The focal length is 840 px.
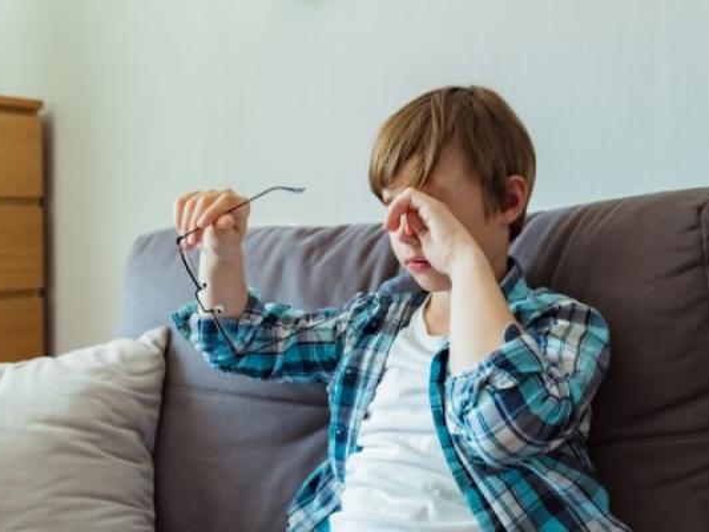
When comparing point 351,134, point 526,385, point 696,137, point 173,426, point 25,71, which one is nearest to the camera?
point 526,385

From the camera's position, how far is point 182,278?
141 cm

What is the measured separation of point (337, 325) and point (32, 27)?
69.4 inches

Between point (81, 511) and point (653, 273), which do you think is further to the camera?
point (81, 511)

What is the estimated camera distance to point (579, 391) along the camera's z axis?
819mm

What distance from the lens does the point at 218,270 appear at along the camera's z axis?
1.14 metres

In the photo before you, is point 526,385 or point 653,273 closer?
point 526,385

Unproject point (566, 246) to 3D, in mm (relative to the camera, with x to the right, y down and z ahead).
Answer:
(261, -24, 1036)

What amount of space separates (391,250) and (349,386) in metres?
0.23

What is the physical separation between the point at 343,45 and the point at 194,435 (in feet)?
2.55

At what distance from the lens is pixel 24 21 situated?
2488mm

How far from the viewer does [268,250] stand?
136 centimetres

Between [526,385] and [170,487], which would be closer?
[526,385]

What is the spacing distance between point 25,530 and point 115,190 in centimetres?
118

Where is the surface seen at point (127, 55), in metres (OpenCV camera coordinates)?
(-0.57, -0.53, 2.11)

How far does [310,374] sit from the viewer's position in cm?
116

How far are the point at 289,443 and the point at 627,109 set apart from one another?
2.22ft

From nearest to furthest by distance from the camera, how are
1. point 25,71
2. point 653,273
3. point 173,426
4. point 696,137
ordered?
point 653,273
point 696,137
point 173,426
point 25,71

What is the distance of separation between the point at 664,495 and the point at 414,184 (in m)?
0.43

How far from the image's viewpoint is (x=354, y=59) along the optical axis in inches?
62.5

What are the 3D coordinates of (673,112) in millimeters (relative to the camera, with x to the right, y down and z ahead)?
(439, -211, 1153)

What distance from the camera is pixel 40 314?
2410 millimetres

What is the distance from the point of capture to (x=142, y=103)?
2065mm
